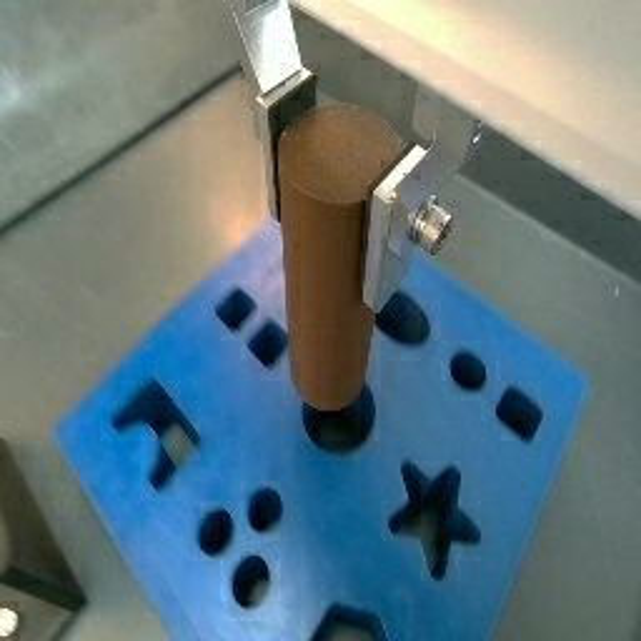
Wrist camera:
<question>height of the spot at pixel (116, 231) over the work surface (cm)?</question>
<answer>Roughly 0.0 centimetres</answer>
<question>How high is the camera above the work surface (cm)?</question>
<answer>Roughly 25.9 centimetres</answer>
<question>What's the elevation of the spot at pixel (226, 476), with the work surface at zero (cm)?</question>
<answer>Roughly 5.1 centimetres</answer>
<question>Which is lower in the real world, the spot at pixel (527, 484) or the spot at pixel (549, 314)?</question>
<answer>The spot at pixel (549, 314)</answer>
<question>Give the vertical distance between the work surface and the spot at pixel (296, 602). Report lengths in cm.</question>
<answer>Roughly 5.0 centimetres</answer>
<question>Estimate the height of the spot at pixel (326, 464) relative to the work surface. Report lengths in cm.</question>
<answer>Roughly 5.0 centimetres</answer>
